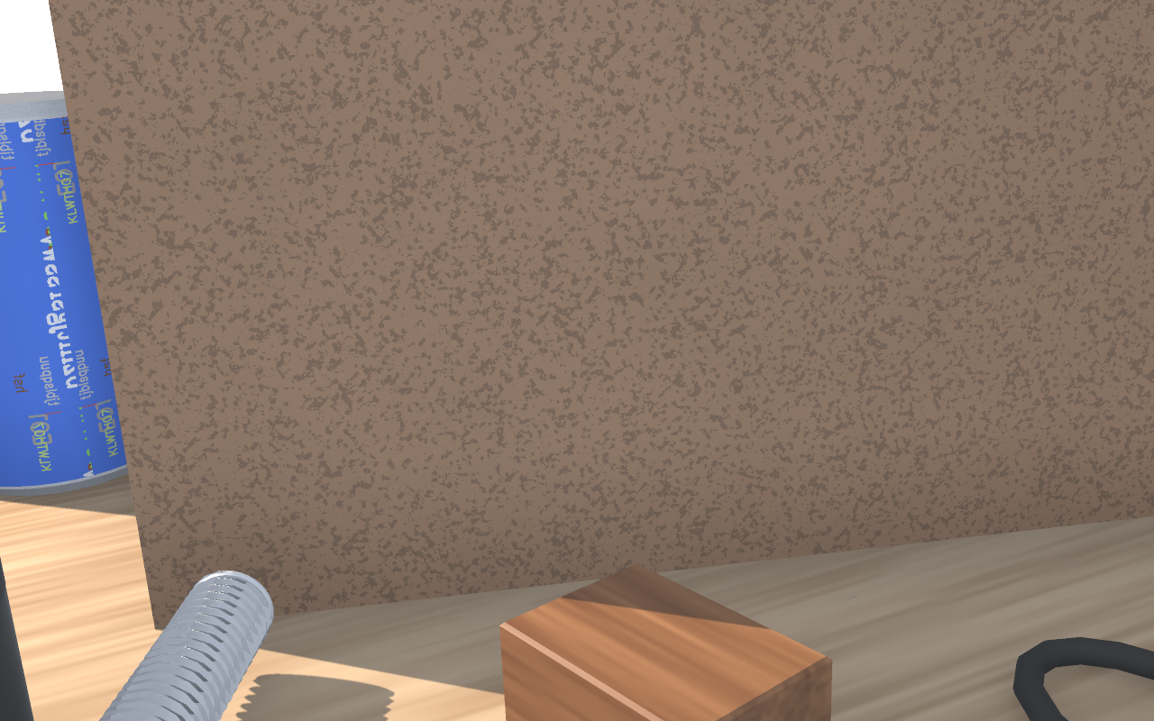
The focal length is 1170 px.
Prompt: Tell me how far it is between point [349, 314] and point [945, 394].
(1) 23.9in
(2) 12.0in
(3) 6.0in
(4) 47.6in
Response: (3) 6.0in

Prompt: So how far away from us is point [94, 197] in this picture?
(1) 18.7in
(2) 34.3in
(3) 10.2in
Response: (3) 10.2in

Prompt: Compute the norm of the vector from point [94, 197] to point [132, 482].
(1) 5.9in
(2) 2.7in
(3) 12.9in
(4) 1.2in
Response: (2) 2.7in

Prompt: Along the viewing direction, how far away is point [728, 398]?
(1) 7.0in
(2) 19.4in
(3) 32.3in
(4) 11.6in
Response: (4) 11.6in

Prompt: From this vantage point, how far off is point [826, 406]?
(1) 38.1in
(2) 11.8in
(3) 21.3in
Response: (2) 11.8in

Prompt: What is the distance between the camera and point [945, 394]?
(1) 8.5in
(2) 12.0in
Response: (2) 12.0in

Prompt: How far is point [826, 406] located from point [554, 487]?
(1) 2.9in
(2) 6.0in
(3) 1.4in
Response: (1) 2.9in

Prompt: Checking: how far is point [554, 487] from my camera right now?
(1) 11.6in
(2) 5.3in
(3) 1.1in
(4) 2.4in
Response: (1) 11.6in

